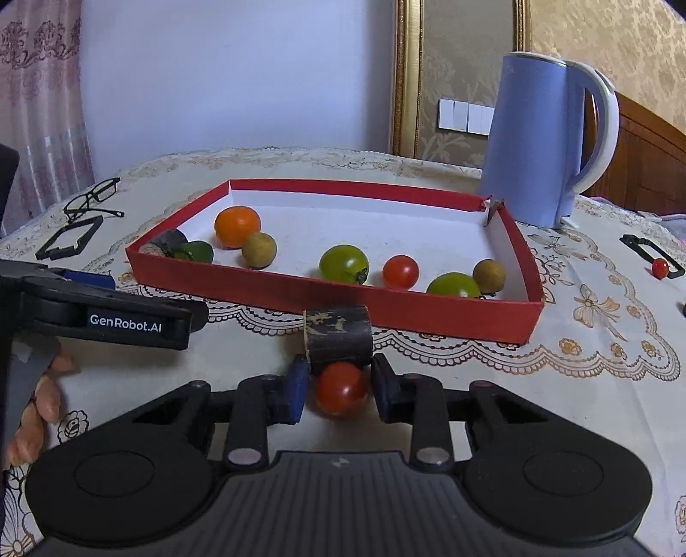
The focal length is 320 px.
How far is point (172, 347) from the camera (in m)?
0.131
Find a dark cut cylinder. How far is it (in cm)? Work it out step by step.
Pixel: (337, 333)
Edges: (305, 343), (371, 335)
Apparent span = √((371 - 305)² + (343 - 335)²) = 66 px
Real span ≈ 2.9 cm
Distance from the camera = focal length × real span / apparent span = 320 × 2.9 / 66 = 14.1 cm
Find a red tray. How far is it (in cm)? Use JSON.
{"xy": [437, 227], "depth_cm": 32.1}
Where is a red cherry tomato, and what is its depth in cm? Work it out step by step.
Pixel: (401, 269)
Edges: (382, 272), (419, 272)
Apparent span = 419 - 382 = 37 px
Real span ≈ 2.6 cm
Distance from the camera = focal length × real span / apparent span = 320 × 2.6 / 37 = 22.5 cm
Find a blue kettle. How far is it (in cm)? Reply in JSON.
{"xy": [532, 171], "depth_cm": 32.9}
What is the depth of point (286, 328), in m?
0.201
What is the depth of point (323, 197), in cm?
35.0
